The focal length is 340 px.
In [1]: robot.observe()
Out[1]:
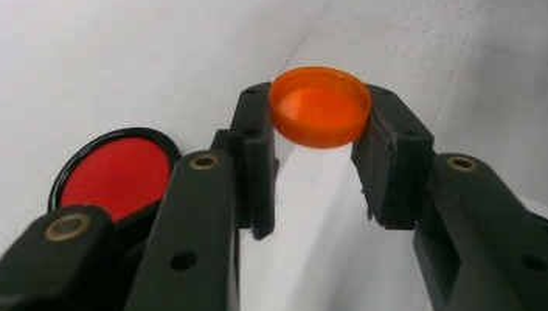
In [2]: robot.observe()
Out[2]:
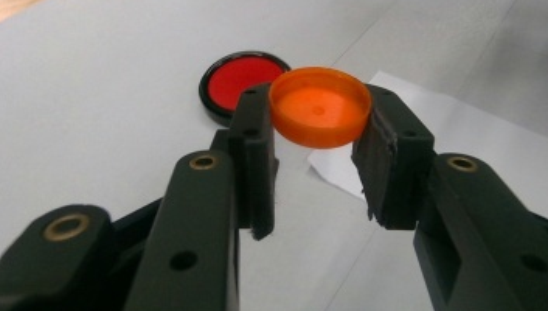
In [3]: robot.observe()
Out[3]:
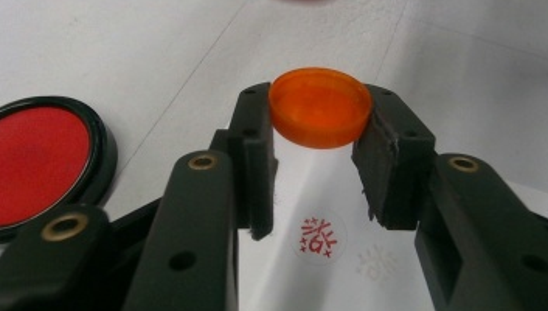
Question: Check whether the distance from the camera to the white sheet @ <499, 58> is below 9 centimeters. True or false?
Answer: False.

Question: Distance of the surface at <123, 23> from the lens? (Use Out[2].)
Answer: 31.5 centimeters.

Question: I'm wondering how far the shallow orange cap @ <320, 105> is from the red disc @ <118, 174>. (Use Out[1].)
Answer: 12.5 centimeters.

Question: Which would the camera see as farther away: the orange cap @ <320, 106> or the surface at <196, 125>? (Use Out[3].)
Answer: The surface at <196, 125>.

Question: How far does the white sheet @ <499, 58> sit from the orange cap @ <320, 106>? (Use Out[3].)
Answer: 15.8 centimeters.

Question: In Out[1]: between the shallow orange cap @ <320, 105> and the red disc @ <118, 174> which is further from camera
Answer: The red disc.

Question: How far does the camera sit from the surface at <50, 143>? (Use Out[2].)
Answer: 23.7 centimeters.

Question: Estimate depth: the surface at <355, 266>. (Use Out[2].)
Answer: 17.4 centimeters.

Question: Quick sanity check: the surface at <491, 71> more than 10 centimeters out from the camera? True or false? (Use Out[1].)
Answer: True.

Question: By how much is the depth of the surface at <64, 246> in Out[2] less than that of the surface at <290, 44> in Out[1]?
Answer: 16.1 centimeters.

